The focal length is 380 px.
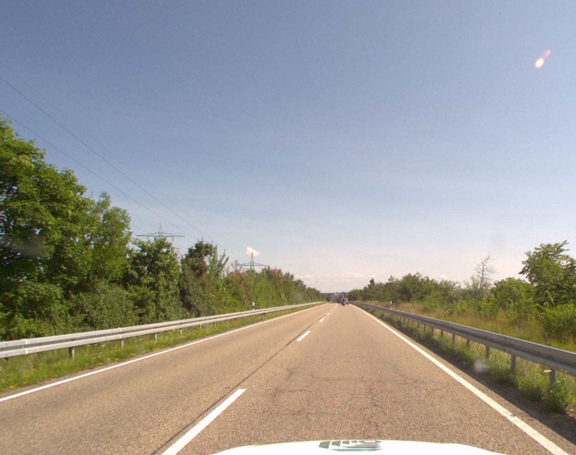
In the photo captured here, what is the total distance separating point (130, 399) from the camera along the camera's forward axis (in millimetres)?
6097

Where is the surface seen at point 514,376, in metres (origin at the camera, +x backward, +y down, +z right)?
(-5.46, 2.34, 3.67)

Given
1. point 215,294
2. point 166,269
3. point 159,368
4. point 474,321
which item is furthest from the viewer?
point 215,294

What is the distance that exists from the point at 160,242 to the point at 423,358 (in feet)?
59.8

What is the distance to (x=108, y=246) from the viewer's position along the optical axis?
1813cm

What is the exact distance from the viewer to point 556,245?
68.6 ft

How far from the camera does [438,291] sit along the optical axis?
137 ft

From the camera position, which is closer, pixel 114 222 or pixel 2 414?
pixel 2 414

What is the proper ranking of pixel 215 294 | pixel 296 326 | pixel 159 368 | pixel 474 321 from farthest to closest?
pixel 215 294 > pixel 296 326 > pixel 474 321 > pixel 159 368

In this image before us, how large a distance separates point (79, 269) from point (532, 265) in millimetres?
20770

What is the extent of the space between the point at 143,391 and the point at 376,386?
3981 millimetres

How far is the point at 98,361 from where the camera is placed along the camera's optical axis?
9.76 m

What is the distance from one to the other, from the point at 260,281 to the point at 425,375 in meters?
45.6

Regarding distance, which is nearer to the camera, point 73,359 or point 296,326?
point 73,359

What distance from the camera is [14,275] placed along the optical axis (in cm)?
1392

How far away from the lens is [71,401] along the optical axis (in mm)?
6228

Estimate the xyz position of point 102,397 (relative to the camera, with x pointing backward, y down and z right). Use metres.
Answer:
(-6.27, 2.72, -2.94)

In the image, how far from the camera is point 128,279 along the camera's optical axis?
22084mm

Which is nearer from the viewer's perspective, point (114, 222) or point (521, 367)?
point (521, 367)

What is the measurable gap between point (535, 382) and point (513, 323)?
1152cm

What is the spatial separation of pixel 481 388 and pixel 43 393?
742cm

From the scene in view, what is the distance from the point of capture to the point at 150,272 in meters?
23.2

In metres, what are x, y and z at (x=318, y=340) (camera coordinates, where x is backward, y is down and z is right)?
(-13.26, 3.99, 1.10)
